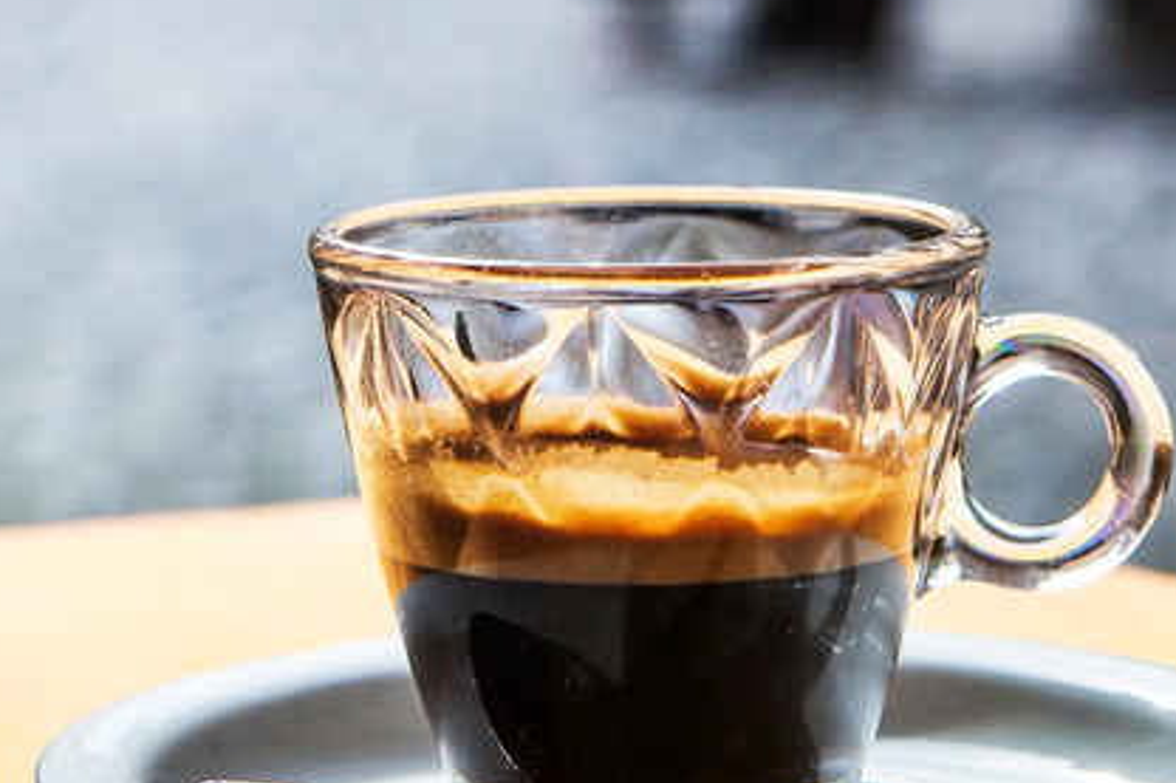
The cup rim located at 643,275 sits 29.3 cm from the camera.
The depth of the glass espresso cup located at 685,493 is 31.1 cm.
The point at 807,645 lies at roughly 31.8 cm from the camera.
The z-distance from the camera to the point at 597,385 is 30.7 cm.
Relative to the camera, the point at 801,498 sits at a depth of 31.4 cm.
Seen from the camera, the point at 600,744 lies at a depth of 31.6 cm.
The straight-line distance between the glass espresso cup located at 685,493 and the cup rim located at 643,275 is 2.6 cm.
